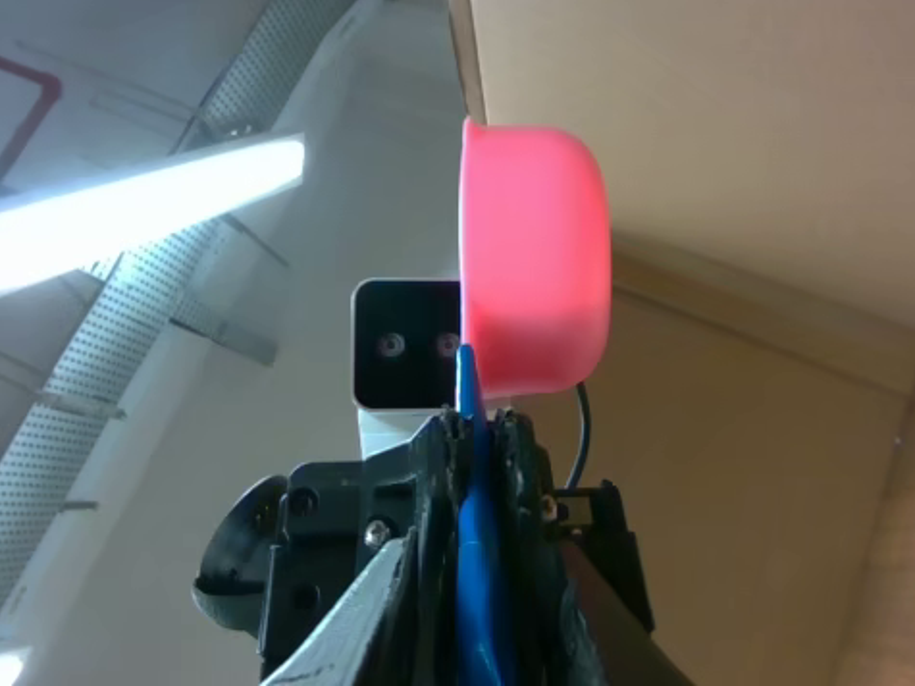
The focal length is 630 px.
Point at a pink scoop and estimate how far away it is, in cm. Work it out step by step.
Pixel: (534, 211)
Edges: (535, 128), (535, 392)
Size in pixels = 392 − 128 = 264 px
Real size ≈ 6.3 cm
Distance from the camera = focal length × real size ÷ size in pixels = 630 × 6.3 ÷ 264 = 15.0 cm
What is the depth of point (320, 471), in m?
0.173
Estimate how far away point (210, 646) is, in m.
2.083
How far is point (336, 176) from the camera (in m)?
2.525
